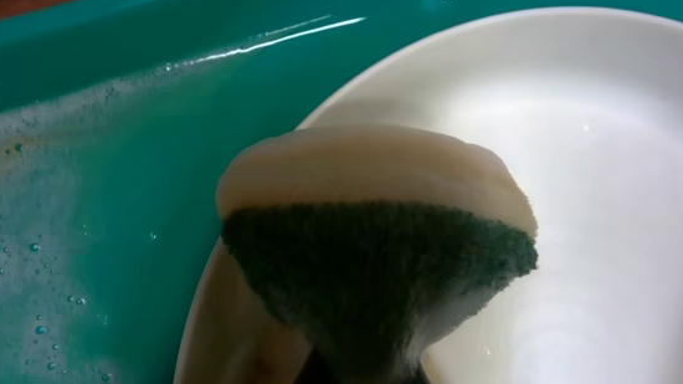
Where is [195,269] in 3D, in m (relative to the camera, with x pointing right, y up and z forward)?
(-0.036, -0.019, 0.102)

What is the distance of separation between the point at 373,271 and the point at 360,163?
0.75 inches

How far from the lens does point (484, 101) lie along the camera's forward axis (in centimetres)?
9.5

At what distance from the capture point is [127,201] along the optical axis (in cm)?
10.2

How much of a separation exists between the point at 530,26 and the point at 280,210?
6.9cm

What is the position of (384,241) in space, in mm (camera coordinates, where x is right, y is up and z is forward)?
(7, -8, 67)

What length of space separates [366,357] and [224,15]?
0.278ft

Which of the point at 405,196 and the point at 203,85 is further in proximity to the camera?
the point at 203,85

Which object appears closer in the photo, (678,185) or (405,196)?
(405,196)

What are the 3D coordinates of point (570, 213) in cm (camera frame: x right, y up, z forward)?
(5.8, -0.5, 9.8)

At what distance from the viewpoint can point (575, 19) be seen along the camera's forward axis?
0.288 feet

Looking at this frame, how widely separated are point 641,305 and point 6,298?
0.525 ft

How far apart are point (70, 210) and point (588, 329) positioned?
134 mm

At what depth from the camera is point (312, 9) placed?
10.5 cm

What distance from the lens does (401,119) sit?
9.4 centimetres

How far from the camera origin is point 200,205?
10.3 cm

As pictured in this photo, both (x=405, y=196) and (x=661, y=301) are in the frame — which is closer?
(x=405, y=196)

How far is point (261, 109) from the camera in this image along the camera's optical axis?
10.5 centimetres

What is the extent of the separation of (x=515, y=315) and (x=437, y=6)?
3.29 inches

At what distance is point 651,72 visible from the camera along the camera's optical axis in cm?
9.4

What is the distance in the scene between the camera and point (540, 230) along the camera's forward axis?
98 mm
